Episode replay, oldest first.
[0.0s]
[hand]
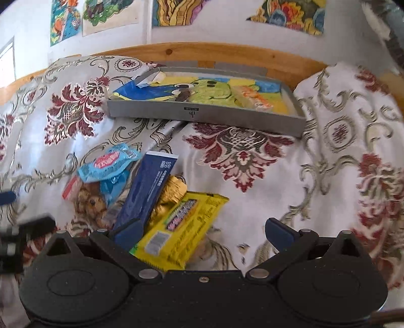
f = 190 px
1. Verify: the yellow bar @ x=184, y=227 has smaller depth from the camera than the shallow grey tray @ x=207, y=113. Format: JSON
{"value": true}
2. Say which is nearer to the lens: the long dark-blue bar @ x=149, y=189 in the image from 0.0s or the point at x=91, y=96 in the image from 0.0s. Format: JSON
{"value": "long dark-blue bar @ x=149, y=189 in the image from 0.0s"}
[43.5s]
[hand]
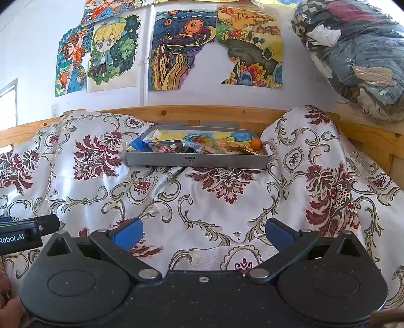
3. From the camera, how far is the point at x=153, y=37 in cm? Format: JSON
{"value_cm": 59.7}
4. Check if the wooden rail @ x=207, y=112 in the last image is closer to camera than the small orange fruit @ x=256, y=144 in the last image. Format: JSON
{"value": false}
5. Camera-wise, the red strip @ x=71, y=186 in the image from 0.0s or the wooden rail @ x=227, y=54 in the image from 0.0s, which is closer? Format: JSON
{"value": "red strip"}
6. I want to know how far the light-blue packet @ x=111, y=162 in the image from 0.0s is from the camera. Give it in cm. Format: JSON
{"value_cm": 23.3}
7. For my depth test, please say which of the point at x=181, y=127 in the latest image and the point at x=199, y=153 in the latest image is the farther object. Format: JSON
{"value": "point at x=181, y=127 in the latest image"}
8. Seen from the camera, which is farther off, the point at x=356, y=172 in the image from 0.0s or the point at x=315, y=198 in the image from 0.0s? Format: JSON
{"value": "point at x=315, y=198 in the image from 0.0s"}
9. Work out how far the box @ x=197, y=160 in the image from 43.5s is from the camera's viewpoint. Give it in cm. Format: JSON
{"value_cm": 43.2}
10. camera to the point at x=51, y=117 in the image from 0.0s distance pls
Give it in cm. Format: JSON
{"value_cm": 27.1}
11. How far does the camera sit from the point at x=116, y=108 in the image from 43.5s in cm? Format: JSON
{"value_cm": 70.1}
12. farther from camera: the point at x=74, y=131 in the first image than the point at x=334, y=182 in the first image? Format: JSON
{"value": true}
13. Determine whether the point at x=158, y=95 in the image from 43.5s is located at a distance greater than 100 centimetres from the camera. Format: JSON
{"value": false}
